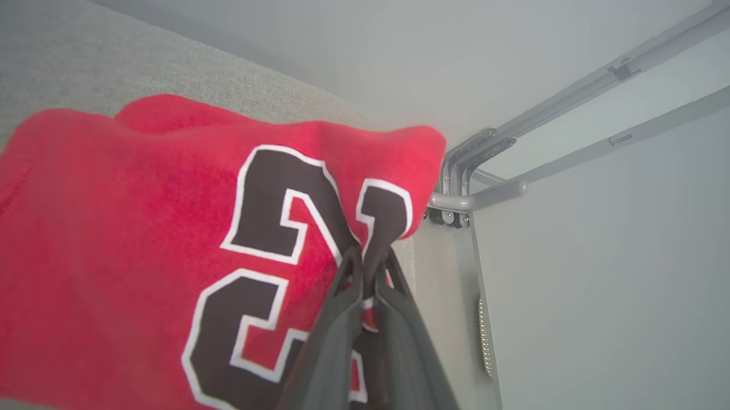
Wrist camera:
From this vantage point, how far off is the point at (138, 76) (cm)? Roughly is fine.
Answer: 20
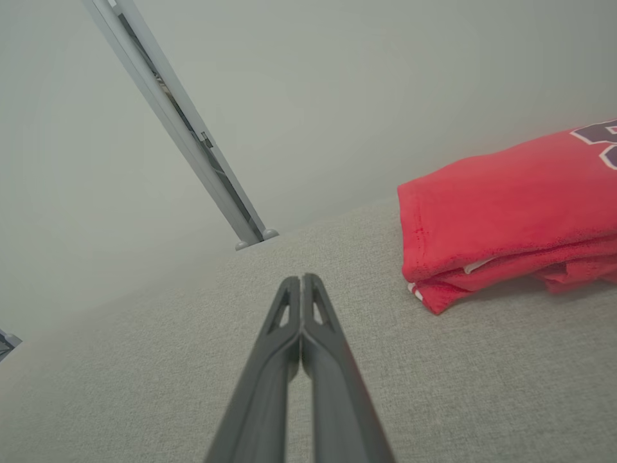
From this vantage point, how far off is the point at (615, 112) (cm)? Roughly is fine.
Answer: 59
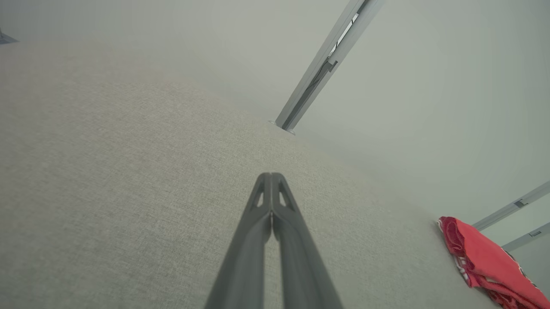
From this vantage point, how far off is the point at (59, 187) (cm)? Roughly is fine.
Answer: 16
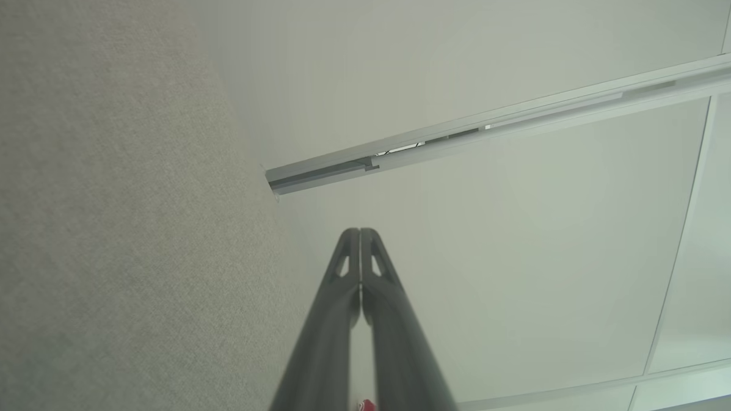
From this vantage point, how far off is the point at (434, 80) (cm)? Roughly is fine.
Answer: 58
